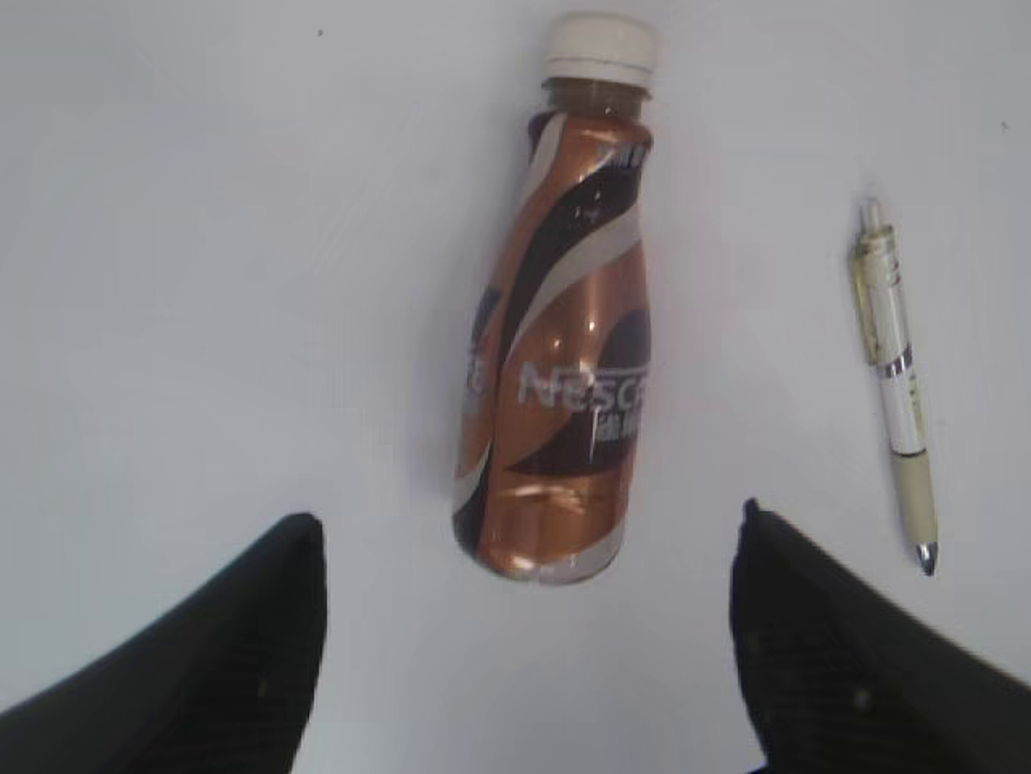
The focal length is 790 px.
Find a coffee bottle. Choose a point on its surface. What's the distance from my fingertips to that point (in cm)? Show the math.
Where the fingertips would meet: pixel (531, 569), depth ≈ 12.0 cm
Coffee bottle: pixel (563, 349), depth ≈ 22.4 cm
Ahead = object depth - fingertip depth = 22.4 - 12.0 = 10.4 cm
Right of the fingertips ≈ 1.1 cm
Down from the fingertips ≈ -3.5 cm
Total distance = sqrt(ahead^2 + right^2 + down^2) = sqrt(10.4^2 + 1.1^2 + (-3.5)^2) = 11.0 cm
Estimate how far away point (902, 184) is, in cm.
27.9
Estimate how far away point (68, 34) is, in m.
0.24
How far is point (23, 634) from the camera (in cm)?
28.7
